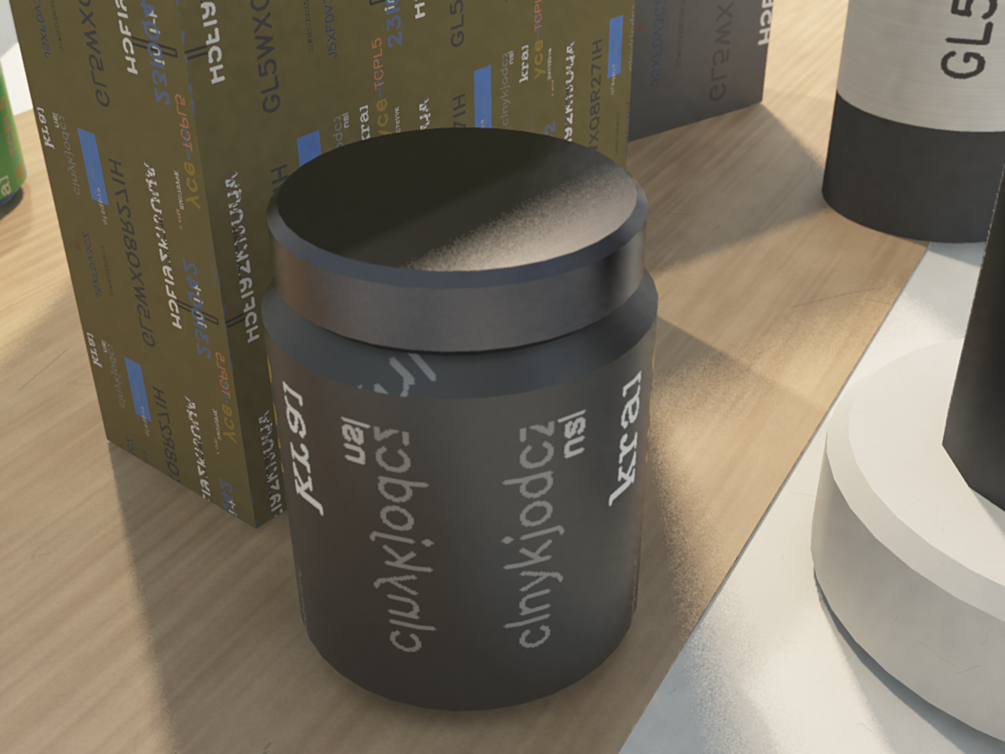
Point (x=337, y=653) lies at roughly 229 millimeters from the camera.
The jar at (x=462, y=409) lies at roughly 188 millimeters from the camera.
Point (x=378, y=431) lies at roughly 193 millimeters from the camera.
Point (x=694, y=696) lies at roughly 236 millimeters from the camera.
